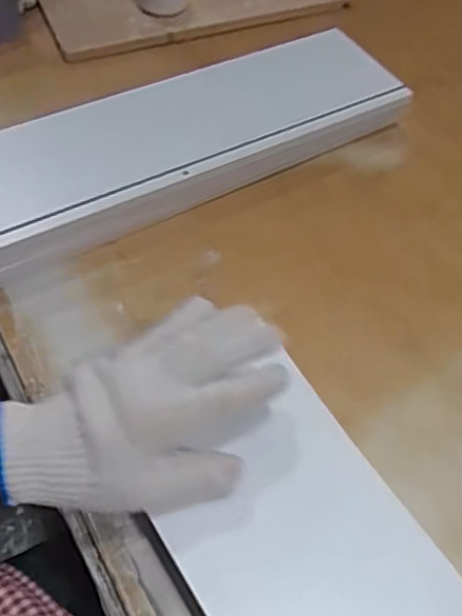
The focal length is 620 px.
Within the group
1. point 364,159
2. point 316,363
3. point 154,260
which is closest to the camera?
point 316,363

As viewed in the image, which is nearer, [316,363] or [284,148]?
[316,363]

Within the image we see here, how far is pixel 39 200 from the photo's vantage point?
2.295ft

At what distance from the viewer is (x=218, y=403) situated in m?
0.366

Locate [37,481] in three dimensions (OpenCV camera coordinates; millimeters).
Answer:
(-105, 95, 345)

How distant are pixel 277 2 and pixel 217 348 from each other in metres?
0.610

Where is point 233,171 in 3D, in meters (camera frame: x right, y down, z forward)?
(0.003, -0.134, 0.608)

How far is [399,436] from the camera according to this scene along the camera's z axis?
486 mm

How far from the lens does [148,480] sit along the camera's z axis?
35.6 centimetres

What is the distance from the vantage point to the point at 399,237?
0.607 metres

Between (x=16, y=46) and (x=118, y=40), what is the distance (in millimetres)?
125

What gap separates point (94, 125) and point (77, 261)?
17.3 centimetres

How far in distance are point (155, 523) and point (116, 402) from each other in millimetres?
91

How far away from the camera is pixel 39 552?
0.631m

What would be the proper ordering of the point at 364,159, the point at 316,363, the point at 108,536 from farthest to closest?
1. the point at 364,159
2. the point at 316,363
3. the point at 108,536

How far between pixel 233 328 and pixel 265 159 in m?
0.276

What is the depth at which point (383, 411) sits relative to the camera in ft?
1.643

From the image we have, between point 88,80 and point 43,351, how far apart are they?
0.404 metres

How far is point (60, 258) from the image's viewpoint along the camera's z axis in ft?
1.916

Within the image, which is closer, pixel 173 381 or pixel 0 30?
pixel 173 381

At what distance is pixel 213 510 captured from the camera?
398 mm

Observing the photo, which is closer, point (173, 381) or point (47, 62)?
point (173, 381)

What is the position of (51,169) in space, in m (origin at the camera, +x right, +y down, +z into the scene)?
(-0.191, -0.148, 0.677)
